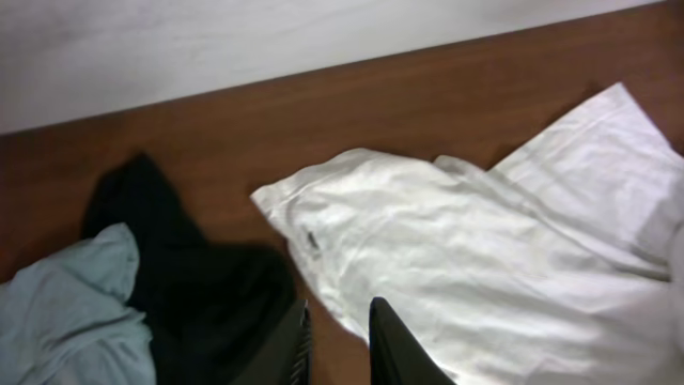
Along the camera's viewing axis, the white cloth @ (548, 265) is 12.9 inches out.
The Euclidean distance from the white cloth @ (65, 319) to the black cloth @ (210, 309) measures 5.2 inches.
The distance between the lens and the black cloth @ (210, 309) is 12.4 inches.
